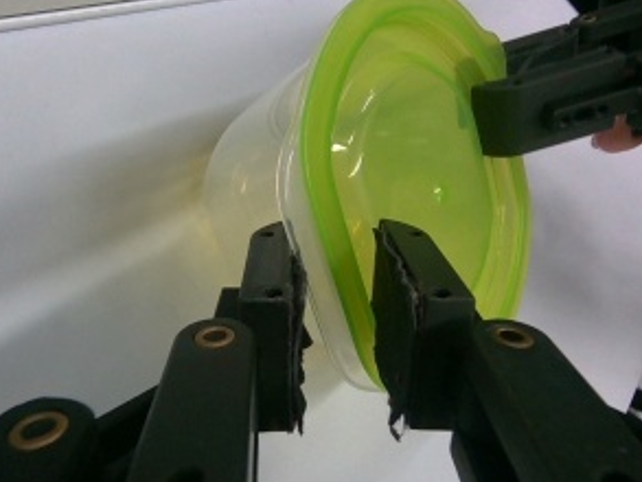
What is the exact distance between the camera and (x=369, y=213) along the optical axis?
0.126 m

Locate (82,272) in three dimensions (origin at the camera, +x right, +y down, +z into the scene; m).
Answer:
(-0.071, 0.009, 0.137)

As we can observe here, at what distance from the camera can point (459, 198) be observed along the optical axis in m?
0.145

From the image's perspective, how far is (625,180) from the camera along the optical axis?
346 millimetres

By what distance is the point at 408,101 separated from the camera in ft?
0.452

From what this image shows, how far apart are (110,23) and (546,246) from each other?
0.236m

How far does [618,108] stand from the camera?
14.0cm

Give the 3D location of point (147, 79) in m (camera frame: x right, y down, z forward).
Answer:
(-0.066, -0.061, 0.178)

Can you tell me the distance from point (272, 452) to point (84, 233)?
0.291 feet

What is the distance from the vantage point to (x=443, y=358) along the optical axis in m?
0.075

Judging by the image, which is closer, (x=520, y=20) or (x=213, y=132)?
(x=213, y=132)

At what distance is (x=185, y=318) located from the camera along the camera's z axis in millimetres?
147

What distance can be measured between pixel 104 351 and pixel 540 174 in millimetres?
260

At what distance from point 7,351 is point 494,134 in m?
0.147

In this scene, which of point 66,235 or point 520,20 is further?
point 520,20

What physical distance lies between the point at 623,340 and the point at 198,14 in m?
0.270

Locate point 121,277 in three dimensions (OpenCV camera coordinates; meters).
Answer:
(-0.061, 0.011, 0.142)

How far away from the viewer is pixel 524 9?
38.7 centimetres

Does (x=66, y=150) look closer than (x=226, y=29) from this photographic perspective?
Yes

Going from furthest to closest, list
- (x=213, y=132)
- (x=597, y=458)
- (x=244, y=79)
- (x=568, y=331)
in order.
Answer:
(x=568, y=331)
(x=244, y=79)
(x=213, y=132)
(x=597, y=458)

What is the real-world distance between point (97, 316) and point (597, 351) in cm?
23.5

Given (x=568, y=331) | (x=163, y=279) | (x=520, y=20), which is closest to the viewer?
(x=163, y=279)

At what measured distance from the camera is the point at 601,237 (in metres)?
0.297
